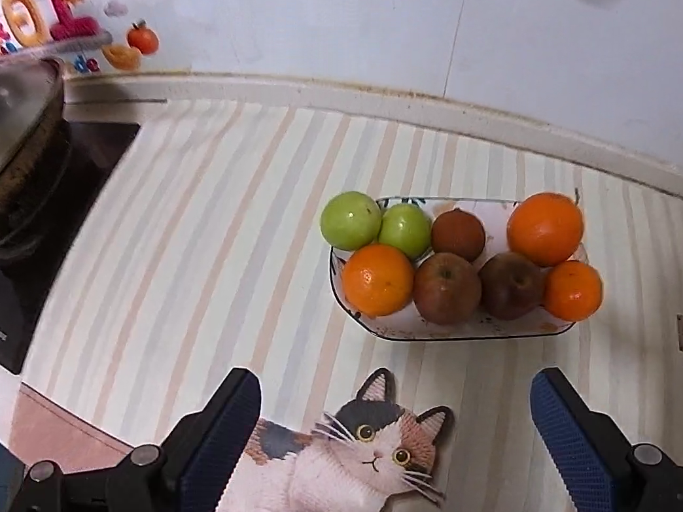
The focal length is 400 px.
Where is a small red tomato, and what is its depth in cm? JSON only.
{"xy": [141, 38], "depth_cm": 43.5}
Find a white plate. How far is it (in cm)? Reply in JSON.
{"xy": [403, 324], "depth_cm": 37.3}
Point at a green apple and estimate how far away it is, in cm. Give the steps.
Location: (352, 218)
Edges: (323, 234), (378, 206)
Span in pixels = sqrt((378 - 323)^2 + (234 - 206)^2) = 62 px
Actual span ≈ 5.6 cm
Distance from the camera = focal length * actual span / span in pixels = 400 * 5.6 / 62 = 36.1 cm
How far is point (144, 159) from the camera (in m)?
0.468
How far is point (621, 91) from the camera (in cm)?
40.6
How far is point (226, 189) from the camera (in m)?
0.452
